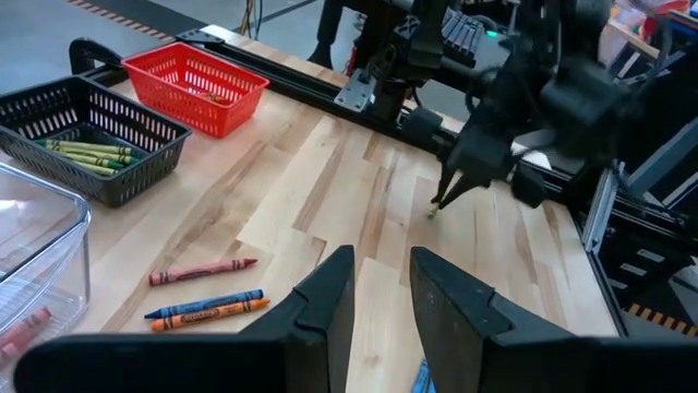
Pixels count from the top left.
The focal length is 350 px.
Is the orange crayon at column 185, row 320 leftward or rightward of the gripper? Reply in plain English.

Left, that's it.

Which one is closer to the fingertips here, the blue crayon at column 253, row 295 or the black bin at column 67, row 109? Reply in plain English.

Should be the blue crayon.

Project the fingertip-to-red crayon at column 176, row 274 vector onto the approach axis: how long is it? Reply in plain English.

16.7 cm.

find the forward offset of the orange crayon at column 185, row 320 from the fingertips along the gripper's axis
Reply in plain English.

I'd say 13.2 cm.

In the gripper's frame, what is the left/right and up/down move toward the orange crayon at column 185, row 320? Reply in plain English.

Move 14.3 cm left and 13.0 cm down.

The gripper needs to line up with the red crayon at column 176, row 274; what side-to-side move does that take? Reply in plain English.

Looks like 16.3 cm left.

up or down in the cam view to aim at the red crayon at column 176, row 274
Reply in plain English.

The gripper should go down.

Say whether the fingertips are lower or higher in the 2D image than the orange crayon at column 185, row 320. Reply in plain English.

The fingertips are higher in the 2D image.

